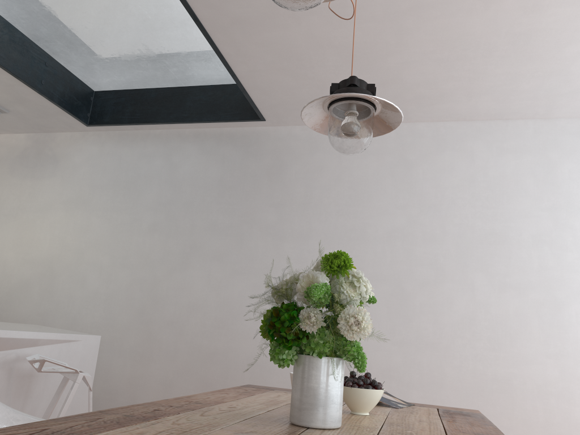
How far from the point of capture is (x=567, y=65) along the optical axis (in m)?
2.72

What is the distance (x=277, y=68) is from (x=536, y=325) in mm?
2191

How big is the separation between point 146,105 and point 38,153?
1126 mm

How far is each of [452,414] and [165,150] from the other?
3.00 m

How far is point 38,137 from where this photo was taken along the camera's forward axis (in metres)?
4.34

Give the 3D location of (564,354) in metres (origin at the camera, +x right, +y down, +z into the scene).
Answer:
(1.62, 0.80, 2.95)

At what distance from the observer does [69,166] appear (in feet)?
13.7

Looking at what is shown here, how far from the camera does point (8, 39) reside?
3285mm

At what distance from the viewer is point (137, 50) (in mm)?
3491

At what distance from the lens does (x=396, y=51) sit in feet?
8.94

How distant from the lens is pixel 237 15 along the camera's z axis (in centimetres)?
254

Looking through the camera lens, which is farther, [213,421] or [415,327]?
[415,327]

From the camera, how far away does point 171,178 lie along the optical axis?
154 inches

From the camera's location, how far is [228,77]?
376 centimetres

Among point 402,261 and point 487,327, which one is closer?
point 487,327

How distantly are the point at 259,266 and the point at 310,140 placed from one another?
100 cm

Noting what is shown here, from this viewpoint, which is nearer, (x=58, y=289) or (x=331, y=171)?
(x=331, y=171)

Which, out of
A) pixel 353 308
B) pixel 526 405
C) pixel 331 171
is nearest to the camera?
pixel 353 308

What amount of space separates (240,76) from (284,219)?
3.42ft

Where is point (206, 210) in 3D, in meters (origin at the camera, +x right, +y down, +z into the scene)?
(-0.63, -0.05, 3.77)

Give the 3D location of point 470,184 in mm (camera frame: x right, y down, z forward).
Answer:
(1203, -220, 3340)

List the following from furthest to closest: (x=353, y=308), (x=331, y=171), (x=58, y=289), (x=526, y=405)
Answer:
(x=58, y=289) > (x=331, y=171) > (x=526, y=405) > (x=353, y=308)

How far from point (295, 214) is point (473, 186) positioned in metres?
1.22
